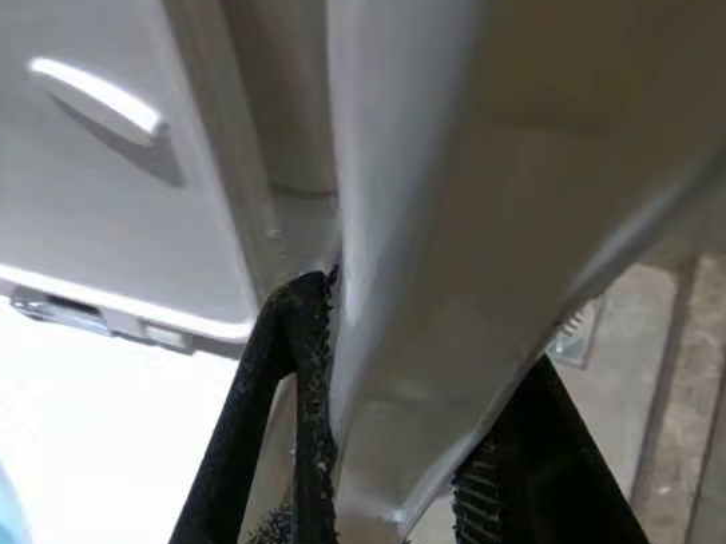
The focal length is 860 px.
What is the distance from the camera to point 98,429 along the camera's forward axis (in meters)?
0.41

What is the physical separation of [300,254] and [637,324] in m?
0.58

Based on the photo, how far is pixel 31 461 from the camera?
401mm

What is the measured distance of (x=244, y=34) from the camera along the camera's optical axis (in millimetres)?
255

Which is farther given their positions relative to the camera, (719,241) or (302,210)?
(719,241)

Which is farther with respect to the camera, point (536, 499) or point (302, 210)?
point (302, 210)

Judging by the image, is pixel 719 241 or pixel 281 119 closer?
pixel 281 119

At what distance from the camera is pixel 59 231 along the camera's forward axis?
1.146 ft

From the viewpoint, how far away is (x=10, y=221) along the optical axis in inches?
13.85

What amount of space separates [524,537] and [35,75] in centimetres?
22.7

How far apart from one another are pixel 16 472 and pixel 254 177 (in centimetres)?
20.9

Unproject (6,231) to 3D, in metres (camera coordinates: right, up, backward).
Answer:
(-0.155, 0.018, -0.364)

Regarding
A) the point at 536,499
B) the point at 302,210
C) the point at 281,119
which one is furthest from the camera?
the point at 302,210

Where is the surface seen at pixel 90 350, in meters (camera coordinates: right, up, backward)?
(-0.137, -0.039, -0.421)

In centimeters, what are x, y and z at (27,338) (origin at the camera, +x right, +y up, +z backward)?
(-17.1, -3.3, -42.5)

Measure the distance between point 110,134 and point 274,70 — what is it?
0.06 m

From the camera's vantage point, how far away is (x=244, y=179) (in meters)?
0.29

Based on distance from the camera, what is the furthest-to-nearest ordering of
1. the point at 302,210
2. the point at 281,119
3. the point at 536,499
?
the point at 302,210
the point at 281,119
the point at 536,499

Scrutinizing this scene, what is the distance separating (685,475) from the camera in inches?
29.24

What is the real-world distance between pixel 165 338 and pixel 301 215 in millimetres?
108

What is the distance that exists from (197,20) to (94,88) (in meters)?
0.04

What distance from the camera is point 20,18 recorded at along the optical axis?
0.24 meters

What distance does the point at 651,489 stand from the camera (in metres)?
0.74
